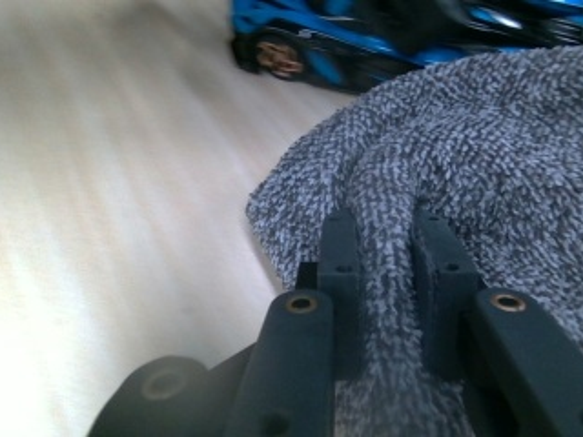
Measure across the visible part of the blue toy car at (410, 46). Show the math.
Physical size ≈ 12.1 cm
Edges: (232, 46), (552, 46)
Size in pixels = 552 - 232 = 320 px
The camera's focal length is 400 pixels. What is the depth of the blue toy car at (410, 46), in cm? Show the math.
Distance = focal length × physical size / size in pixels = 400 × 12.1 / 320 = 15.1 cm
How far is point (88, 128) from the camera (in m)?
0.155
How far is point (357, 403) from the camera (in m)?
0.078
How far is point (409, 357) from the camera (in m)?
0.080
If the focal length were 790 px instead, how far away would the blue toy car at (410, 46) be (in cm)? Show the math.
Distance = focal length × physical size / size in pixels = 790 × 12.1 / 320 = 29.9 cm
